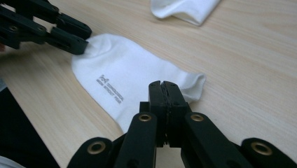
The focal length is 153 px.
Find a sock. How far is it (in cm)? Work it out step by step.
Position in the image: (133, 76)
Endpoints: (115, 121), (148, 52)
Size in pixels = √((148 − 115)² + (121 − 52)²) = 76 px
Real size ≈ 8.6 cm
Distance from the camera = focal length × real size ÷ size in pixels = 153 × 8.6 ÷ 76 = 17.3 cm
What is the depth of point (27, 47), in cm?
23.2
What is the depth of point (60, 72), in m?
0.192
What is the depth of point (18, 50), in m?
0.232
